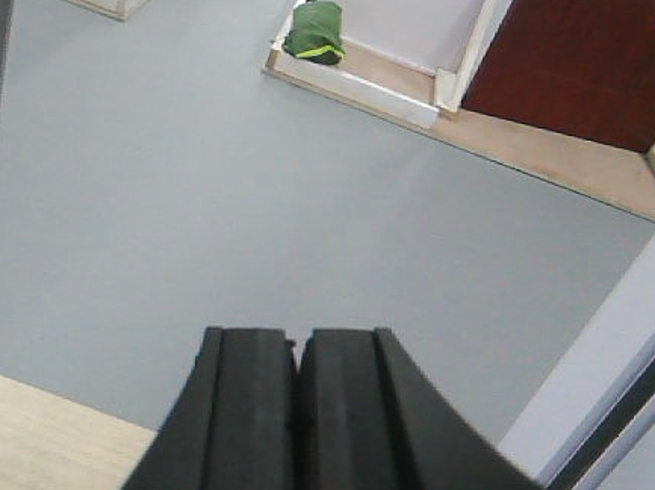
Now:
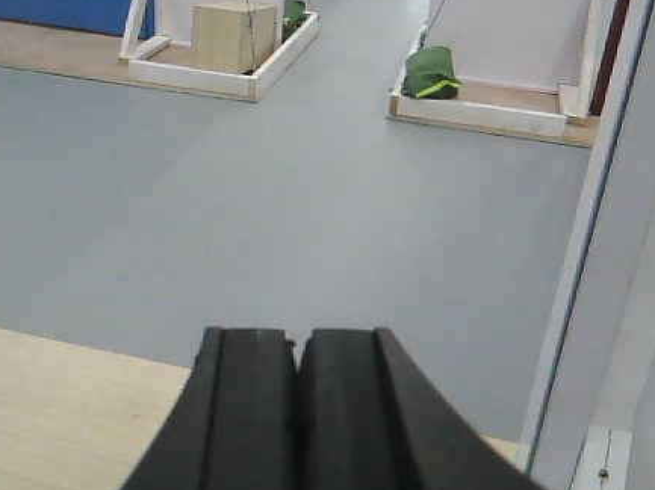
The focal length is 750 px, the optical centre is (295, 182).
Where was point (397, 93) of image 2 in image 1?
[278, 46]
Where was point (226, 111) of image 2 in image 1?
[86, 25]
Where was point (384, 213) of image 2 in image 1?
[239, 190]
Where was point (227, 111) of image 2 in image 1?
[88, 26]
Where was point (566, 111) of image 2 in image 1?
[439, 100]
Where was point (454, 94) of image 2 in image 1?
[335, 62]
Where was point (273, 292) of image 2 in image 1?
[98, 273]
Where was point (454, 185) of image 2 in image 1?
[316, 167]
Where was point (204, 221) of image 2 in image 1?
[36, 168]
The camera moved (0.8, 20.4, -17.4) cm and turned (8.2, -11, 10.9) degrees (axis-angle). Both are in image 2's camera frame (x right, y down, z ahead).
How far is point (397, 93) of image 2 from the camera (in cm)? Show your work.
Match in image 1: (278, 46)
Lens distortion: small
With the camera's turn undone = (278, 46) rotated by (-8.2, 11, -10.9) degrees = (406, 145)
Shift in y = 145 − 93 = 52 px
Pixels from centre = 145 − 182 = -37 px
Depth = (focal length × move down − pixels from centre × move ahead) ÷ shift = (750 × 20.4 − (-37) × (-17.4)) ÷ 52 = (15300 − 643.8) ÷ 52 = 14656.2 ÷ 52 = 281.9 cm
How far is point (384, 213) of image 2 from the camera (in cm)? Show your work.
Match in image 1: (239, 190)
Lens distortion: small
With the camera's turn undone = (239, 190) rotated by (-8.2, 11, -10.9) degrees = (396, 295)
Shift in y = 295 − 213 = 82 px
Pixels from centre = 295 − 182 = 113 px
Depth = (focal length × move down − pixels from centre × move ahead) ÷ shift = (750 × 20.4 − 113 × (-17.4)) ÷ 82 = (15300 − (-1966.2)) ÷ 82 = 17266.2 ÷ 82 = 210.6 cm
